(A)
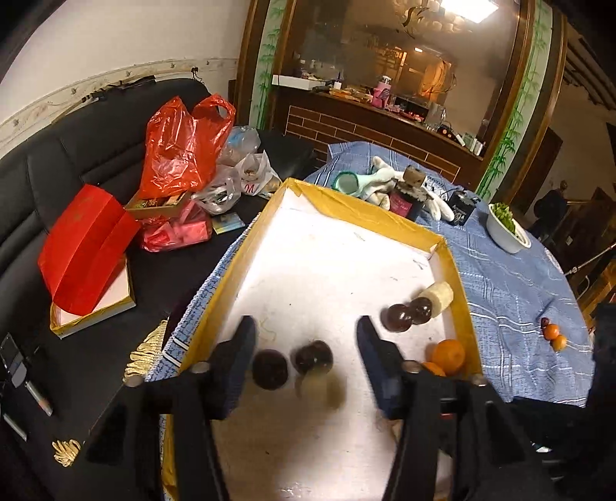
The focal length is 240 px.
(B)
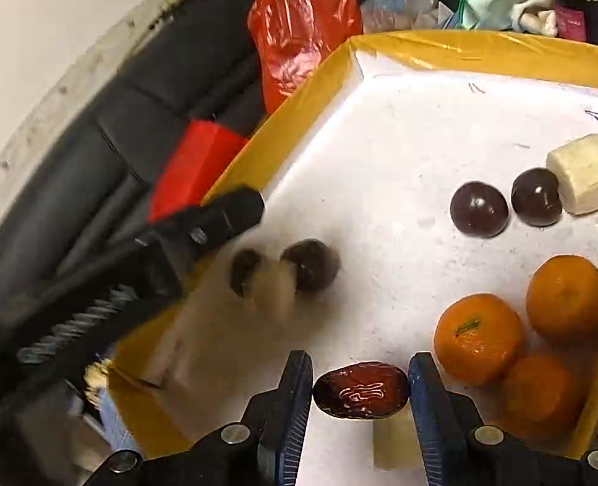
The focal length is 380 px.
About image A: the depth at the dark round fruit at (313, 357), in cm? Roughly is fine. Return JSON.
{"result_cm": 16}
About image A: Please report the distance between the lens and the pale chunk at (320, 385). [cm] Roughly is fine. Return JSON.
{"result_cm": 16}
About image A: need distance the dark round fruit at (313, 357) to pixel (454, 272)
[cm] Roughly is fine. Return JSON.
{"result_cm": 21}
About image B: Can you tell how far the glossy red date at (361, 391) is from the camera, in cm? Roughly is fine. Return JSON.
{"result_cm": 11}
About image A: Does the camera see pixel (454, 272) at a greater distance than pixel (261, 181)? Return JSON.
{"result": false}
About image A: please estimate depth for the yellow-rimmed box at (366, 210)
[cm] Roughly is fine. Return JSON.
{"result_cm": 29}
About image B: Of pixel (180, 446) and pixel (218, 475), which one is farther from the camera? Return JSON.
{"result": "pixel (180, 446)"}
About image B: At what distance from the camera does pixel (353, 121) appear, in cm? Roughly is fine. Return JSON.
{"result_cm": 28}
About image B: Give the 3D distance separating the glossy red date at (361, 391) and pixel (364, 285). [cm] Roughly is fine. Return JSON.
{"result_cm": 9}
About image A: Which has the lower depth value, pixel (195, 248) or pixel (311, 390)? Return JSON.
{"result": "pixel (311, 390)"}
